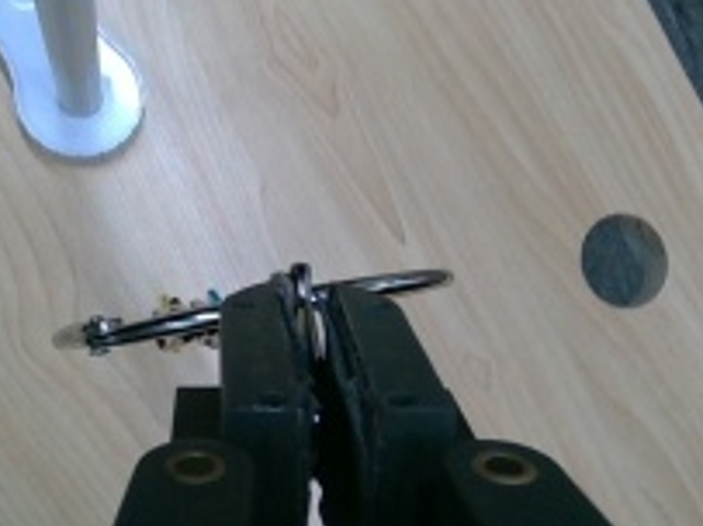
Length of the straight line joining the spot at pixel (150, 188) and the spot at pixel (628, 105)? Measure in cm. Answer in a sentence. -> The direct distance between the spot at pixel (150, 188) and the spot at pixel (628, 105) works out to 25.6 cm.
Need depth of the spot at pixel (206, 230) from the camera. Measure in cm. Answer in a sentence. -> The spot at pixel (206, 230) appears at a camera distance of 35.1 cm.
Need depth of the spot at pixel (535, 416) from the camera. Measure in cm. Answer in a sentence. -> Relative to the camera, the spot at pixel (535, 416) sits at a depth of 39.0 cm.
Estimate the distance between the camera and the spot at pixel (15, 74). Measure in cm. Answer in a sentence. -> The distance from the camera to the spot at pixel (15, 74) comes out to 32.4 cm.
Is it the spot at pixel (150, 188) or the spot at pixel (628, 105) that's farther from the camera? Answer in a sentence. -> Between the spot at pixel (628, 105) and the spot at pixel (150, 188), the one that lies farther from the camera is the spot at pixel (628, 105).
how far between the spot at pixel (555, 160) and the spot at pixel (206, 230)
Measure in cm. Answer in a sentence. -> In the real scene, the spot at pixel (555, 160) and the spot at pixel (206, 230) are separated by 18.6 cm, point to point.
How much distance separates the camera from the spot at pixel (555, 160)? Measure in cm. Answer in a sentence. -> The photo places the spot at pixel (555, 160) at a depth of 41.1 cm.
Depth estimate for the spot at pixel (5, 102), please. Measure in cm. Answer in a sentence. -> The camera sees the spot at pixel (5, 102) at a depth of 33.0 cm.
